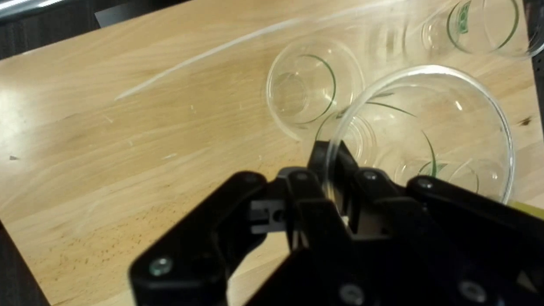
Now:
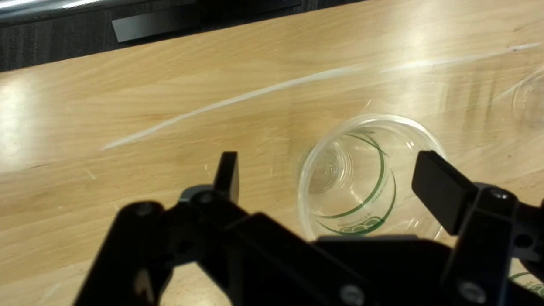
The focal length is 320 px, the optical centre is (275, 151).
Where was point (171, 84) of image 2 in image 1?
[158, 46]
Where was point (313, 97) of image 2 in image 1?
[267, 45]
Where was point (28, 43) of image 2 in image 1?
[19, 41]
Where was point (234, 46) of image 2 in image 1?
[202, 12]
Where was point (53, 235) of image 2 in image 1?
[88, 166]
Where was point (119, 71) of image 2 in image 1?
[118, 40]
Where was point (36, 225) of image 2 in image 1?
[75, 160]
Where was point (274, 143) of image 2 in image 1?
[241, 84]
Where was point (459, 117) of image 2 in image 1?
[381, 50]
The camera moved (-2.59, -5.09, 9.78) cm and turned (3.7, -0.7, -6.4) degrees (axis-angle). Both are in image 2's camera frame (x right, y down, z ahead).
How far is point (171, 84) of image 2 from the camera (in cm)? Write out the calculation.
Match in image 1: (158, 46)
Lens distortion: small
With the camera's turn undone = (158, 46) rotated by (-3.7, 0.7, 6.4) degrees = (176, 57)
Shift in y = 57 - 84 = -27 px
Pixels from centre = 57 - 151 = -94 px
Depth = (focal length * move down - pixels from centre * move ahead) / shift = (320 * (-5.09) - (-94) * 9.78) / (-27) = (-1628.8 - (-919.32)) / (-27) = -709.48 / (-27) = 26.3 cm
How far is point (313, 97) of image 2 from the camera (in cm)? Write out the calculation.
Match in image 1: (267, 45)
Lens distortion: small
With the camera's turn undone = (267, 45) rotated by (-3.7, 0.7, 6.4) degrees = (282, 67)
Shift in x = 282 - 313 = -31 px
Pixels from centre = 282 - 275 = 7 px
Depth = (focal length * move right - pixels from centre * move ahead) / shift = (320 * (-2.59) - 7 * 9.78) / (-31) = (-828.8 - 68.46) / (-31) = -897.26 / (-31) = 28.9 cm
